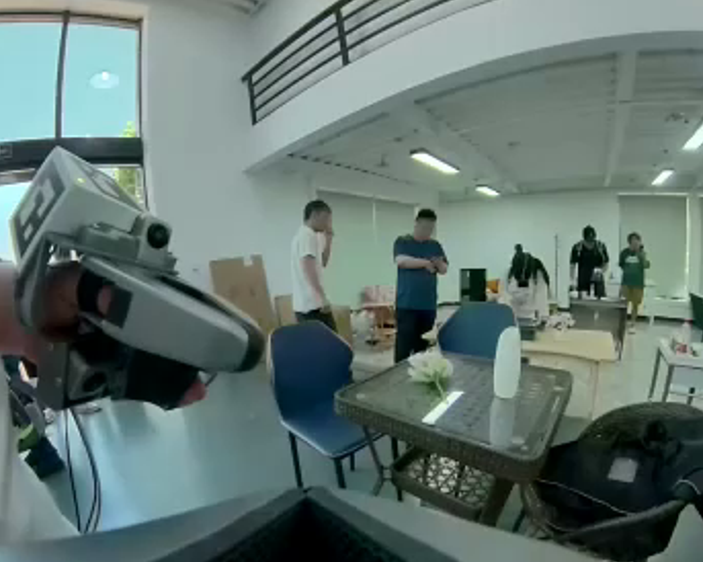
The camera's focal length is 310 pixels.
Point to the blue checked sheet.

Not in view.

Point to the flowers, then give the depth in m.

(x=427, y=368), 1.02 m

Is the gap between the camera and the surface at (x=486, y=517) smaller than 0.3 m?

Nope.

